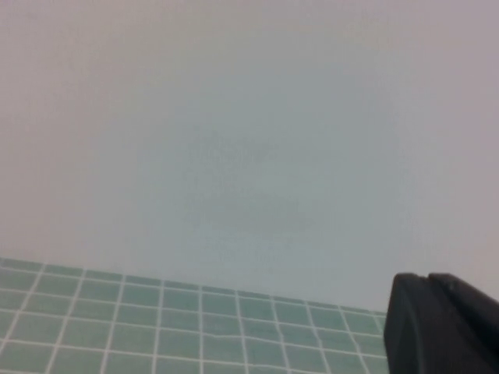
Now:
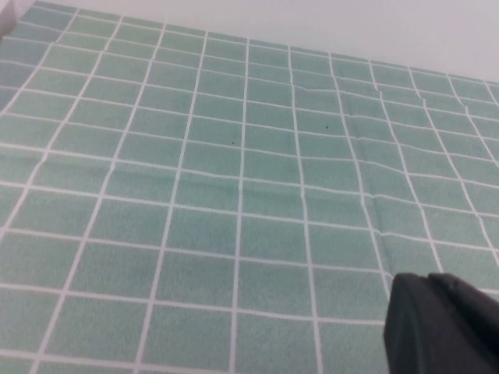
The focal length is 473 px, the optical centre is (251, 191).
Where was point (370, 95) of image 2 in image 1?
[272, 338]
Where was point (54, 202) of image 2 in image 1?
out of view
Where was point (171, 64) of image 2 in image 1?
[86, 318]
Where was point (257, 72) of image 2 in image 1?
[169, 320]
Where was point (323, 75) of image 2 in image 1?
[231, 318]
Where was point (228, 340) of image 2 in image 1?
out of view
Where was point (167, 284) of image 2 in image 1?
out of view
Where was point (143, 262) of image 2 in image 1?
out of view
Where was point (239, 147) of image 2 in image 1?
out of view
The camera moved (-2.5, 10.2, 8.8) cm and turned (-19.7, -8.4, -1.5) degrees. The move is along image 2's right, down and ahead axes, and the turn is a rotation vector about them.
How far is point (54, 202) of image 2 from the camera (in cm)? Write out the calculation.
Match in image 1: out of view, so can't triangulate
Depth ~ 41.5 cm
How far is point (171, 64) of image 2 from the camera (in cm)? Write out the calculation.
Match in image 1: (86, 318)
Lens distortion: small
With the camera's turn undone = (86, 318) rotated by (19.7, 8.4, 1.5) degrees = (164, 147)
Shift in y = 147 - 64 = 83 px
Pixels from centre = 147 - 191 = -44 px
Depth = (focal length * move down - pixels from centre * move ahead) / shift = (473 * 10.2 - (-44) * 8.8) / 83 = (4824.6 - (-387.2)) / 83 = 5211.8 / 83 = 62.8 cm
